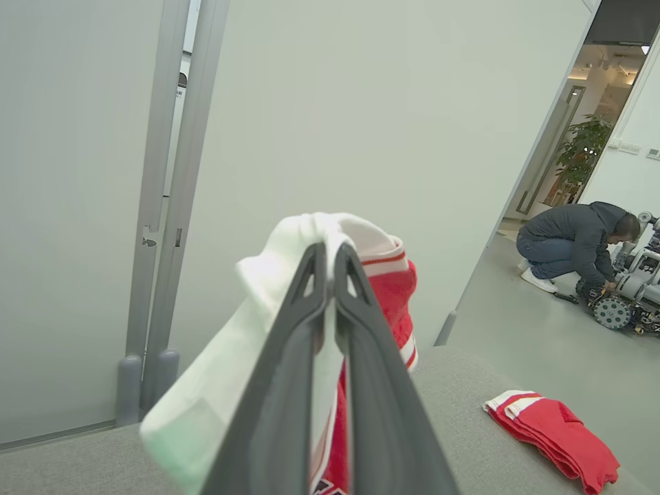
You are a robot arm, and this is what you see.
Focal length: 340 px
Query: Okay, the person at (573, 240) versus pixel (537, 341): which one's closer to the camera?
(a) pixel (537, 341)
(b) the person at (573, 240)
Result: a
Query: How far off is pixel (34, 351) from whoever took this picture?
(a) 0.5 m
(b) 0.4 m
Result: a
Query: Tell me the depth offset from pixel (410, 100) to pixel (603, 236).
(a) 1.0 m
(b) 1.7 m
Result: b
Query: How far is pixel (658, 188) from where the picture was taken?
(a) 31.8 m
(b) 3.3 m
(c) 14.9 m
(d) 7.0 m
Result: b
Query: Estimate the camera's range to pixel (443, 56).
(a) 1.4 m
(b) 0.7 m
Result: b
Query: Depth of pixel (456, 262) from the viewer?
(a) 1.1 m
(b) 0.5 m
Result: a
